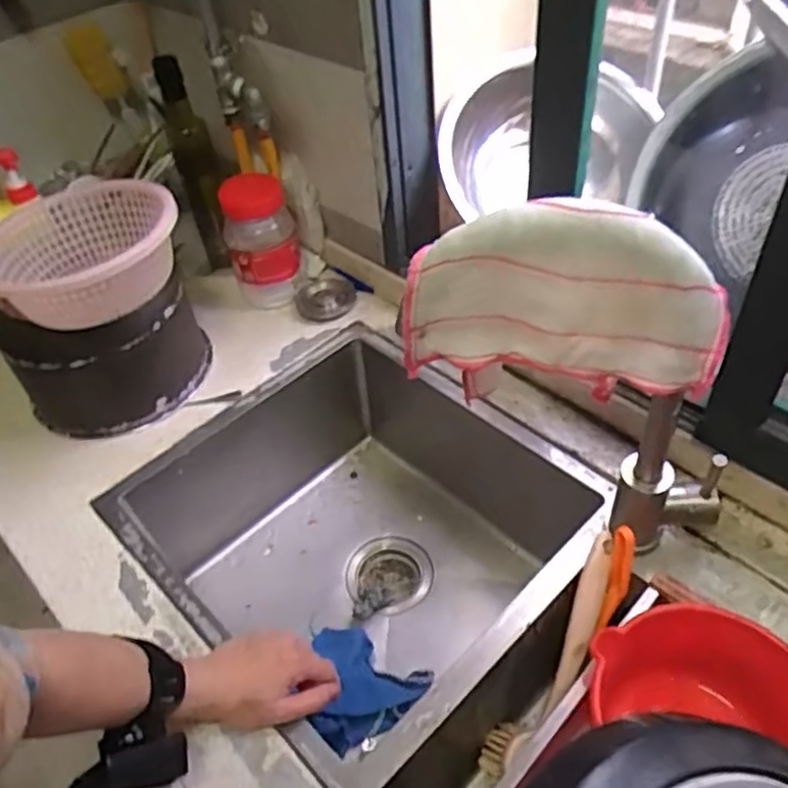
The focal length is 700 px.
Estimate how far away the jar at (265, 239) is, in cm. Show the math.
Edges: (246, 172), (277, 307)
True size ≈ 18.3 cm
Apparent size = √((277 - 246)² + (307 - 172)²) = 139 px
Distance from the camera = focal length · true size / apparent size = 700 · 18.3 / 139 = 92.2 cm
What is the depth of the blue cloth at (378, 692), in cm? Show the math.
Edges: (342, 628), (342, 758)
True size ≈ 14.3 cm
Apparent size = 758 - 628 = 130 px
Distance from the camera = focal length · true size / apparent size = 700 · 14.3 / 130 = 77.0 cm
